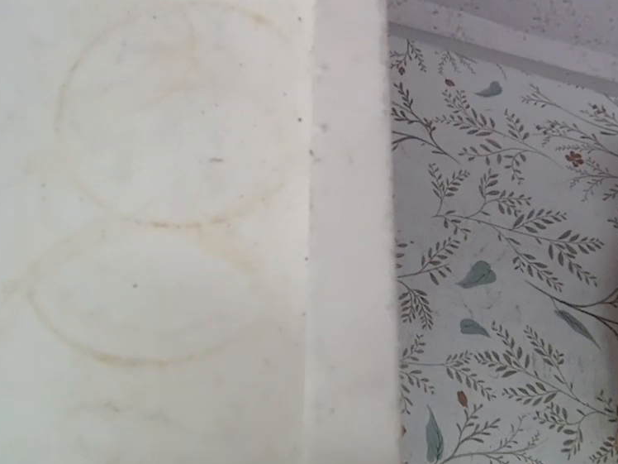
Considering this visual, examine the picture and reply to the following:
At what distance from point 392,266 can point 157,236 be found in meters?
0.061

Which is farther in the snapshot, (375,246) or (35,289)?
(35,289)

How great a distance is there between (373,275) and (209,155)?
5.9 centimetres

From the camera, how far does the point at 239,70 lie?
14.4 cm

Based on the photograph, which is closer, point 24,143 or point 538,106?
point 24,143

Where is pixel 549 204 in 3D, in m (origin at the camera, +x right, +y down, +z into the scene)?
(0.198, -0.021, 0.442)

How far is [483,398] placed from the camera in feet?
1.244

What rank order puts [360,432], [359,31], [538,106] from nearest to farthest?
[360,432] → [359,31] → [538,106]

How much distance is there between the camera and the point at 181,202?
0.435 ft

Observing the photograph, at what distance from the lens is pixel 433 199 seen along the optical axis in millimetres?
436

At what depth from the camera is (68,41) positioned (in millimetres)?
152

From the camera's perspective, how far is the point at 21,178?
13.9 cm

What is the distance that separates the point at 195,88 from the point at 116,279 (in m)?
0.049

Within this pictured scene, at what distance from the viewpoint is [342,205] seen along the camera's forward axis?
0.100 meters

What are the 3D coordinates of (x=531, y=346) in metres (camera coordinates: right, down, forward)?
(0.165, 0.078, 0.396)

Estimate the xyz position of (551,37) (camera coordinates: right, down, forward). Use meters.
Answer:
(0.231, -0.172, 0.510)

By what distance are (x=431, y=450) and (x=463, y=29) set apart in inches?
13.89

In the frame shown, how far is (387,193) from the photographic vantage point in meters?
0.099

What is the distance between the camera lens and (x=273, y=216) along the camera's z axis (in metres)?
0.129

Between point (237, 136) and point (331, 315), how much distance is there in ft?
0.195

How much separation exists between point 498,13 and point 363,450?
19.67 inches

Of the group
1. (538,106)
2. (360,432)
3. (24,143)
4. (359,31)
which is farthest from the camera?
(538,106)

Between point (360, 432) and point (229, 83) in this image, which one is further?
point (229, 83)
